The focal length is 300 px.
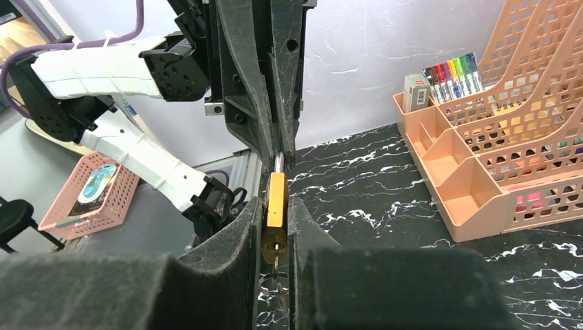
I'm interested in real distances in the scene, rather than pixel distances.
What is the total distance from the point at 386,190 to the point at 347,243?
0.137 meters

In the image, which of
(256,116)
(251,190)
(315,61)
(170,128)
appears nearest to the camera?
(256,116)

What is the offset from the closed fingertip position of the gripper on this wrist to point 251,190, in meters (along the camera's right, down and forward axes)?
(-0.088, 0.035, 0.567)

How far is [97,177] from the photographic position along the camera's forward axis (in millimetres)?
911

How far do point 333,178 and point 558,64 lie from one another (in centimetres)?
41.1

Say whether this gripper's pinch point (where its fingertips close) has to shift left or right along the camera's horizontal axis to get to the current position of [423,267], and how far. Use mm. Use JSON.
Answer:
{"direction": "right", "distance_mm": 22}

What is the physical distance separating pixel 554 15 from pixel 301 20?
1.683 feet

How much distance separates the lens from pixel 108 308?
0.096 feet

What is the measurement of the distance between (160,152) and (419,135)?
1.613 feet

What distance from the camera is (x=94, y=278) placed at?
3.1 centimetres

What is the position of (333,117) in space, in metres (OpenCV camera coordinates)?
(0.105, -0.130, 0.766)

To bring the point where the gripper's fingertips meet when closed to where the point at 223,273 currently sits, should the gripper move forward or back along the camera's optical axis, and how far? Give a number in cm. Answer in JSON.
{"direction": "back", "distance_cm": 9.5}

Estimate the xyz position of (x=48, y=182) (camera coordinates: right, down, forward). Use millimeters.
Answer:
(-1767, 105, 2138)

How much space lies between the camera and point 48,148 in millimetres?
2209

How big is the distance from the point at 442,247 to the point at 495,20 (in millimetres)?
489

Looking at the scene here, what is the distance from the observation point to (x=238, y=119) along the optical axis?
0.722 ft

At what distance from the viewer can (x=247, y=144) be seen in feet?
0.685

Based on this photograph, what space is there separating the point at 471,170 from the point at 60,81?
595 mm

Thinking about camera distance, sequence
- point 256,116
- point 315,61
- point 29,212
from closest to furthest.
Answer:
point 256,116
point 315,61
point 29,212

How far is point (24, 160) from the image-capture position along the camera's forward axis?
2.024 meters

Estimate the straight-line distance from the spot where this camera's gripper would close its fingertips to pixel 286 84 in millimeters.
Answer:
77

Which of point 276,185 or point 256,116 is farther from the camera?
point 256,116

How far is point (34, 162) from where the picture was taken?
6.835 ft

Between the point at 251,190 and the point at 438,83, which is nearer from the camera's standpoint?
the point at 438,83

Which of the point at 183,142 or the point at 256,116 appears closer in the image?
the point at 256,116

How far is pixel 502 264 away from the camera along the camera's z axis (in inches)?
15.99

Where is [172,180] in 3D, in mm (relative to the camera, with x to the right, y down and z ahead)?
(-196, 20, 490)
